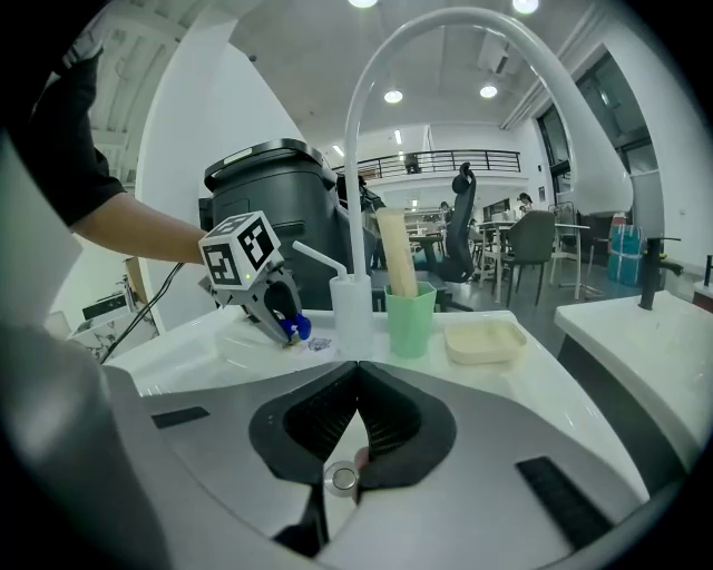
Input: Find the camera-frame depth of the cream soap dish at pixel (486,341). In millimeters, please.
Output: 191 mm.
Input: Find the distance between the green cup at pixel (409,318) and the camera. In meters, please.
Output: 0.190 m.
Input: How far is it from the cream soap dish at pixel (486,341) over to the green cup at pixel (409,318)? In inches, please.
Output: 4.8 in.
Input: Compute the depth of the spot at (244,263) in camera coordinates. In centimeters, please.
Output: 17.1 cm.
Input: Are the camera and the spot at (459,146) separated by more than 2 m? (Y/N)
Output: Y.
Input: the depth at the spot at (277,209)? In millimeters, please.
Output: 549 mm.
